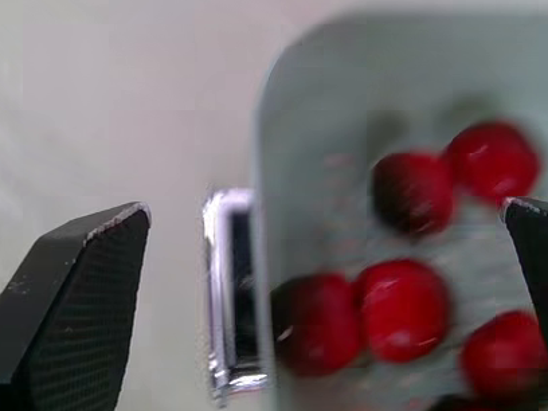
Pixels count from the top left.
1. Report the depth value at the small metal handle at (229, 294). (in m)
0.13
2. Measure the straight-line distance from the point at (353, 234) to the small metal handle at (229, 294). (in m)
0.07
3. When you look at this picture and think about how far things are from the camera, which would you say is nearer, the point at (82, 388) or the point at (320, 183)?
point at (82, 388)
4. Along the viewing direction, how far away is the point at (220, 231) in m?
0.13
5. Where along the depth axis is the point at (353, 234), counting from the camera in m?
0.19
6. How much distance separates the camera from the point at (429, 238) in m?
0.19
7. Camera-to-point at (415, 161) range in m?
0.18
8. The point at (517, 101) is how far from the camera in m?
0.21
